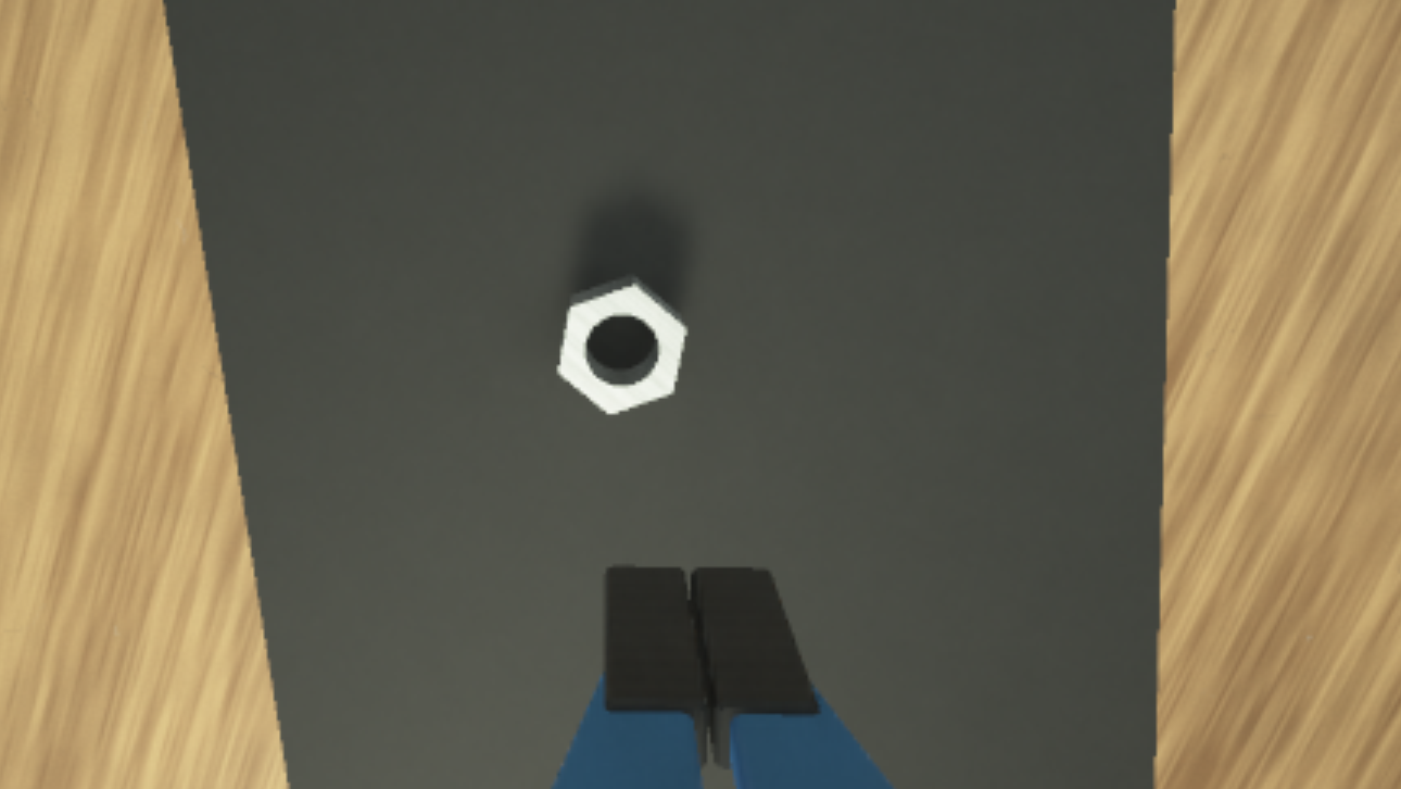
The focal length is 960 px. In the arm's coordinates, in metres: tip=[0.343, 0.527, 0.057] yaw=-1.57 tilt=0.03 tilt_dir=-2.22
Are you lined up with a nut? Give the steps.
Nut: pixel (620, 379)
Going straight down, the gripper lands at: (639, 359)
Offset right in the image ≈ -0.005 m
Offset up in the image ≈ -0.002 m
Image right, in the arm's axes = (cos(yaw), sin(yaw)) = (cos(-1.57), sin(-1.57)) = (0.001, -1.000)
Image up, in the arm's axes = (-sin(yaw), cos(yaw)) = (1.000, 0.001)
Move = offset right × image right + offset up × image up = -0.005 × (0.001, -1.000) + (-0.002) × (1.000, 0.001) = (-0.002, 0.005) m
New position = tip + move = (0.343, 0.527) + (-0.002, 0.005) = (0.341, 0.532) m
Distance to move = √((-0.002)² + 0.005²) = 0.005 m
Lined up (within 0.02 m)? 0.005 < 0.02, so yes
